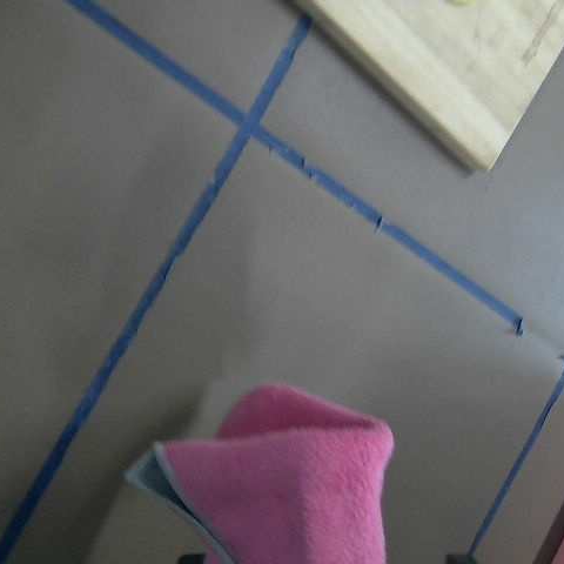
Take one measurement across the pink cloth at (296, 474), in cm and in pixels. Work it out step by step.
True size ≈ 10.8 cm
Edges: (168, 474), (383, 474)
Apparent size = 383 − 168 = 215 px
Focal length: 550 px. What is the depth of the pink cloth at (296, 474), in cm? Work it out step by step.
Distance = focal length × true size / apparent size = 550 × 10.8 / 215 = 27.6 cm
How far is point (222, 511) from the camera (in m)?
0.27
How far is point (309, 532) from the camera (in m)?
0.25
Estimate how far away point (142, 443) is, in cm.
38.5
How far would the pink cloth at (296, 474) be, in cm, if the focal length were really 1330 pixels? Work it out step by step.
Distance = focal length × true size / apparent size = 1330 × 10.8 / 215 = 66.8 cm
